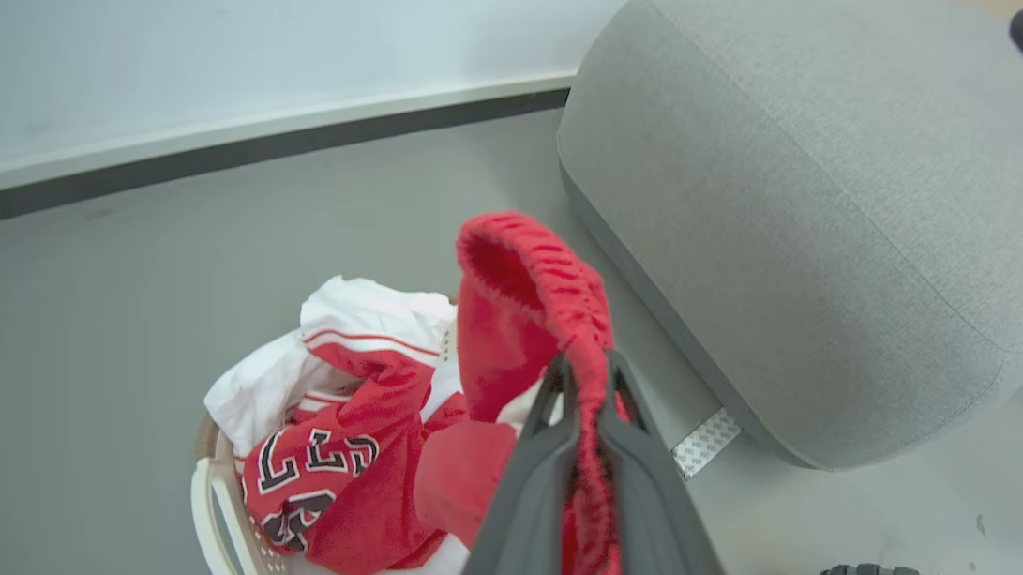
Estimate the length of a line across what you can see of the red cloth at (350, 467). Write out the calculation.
True size ≈ 18.3 cm
Edges: (333, 570), (372, 339)
Size in pixels = sqrt((372 - 333)^2 + (570 - 339)^2) = 234 px
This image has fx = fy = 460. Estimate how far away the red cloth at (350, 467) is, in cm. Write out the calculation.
Depth = focal length * true size / size in pixels = 460 * 18.3 / 234 = 36.0 cm
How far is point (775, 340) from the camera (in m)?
0.464
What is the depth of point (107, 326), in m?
0.461
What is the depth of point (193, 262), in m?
0.522
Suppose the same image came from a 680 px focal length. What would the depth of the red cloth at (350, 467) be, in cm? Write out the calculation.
Depth = focal length * true size / size in pixels = 680 * 18.3 / 234 = 53.2 cm
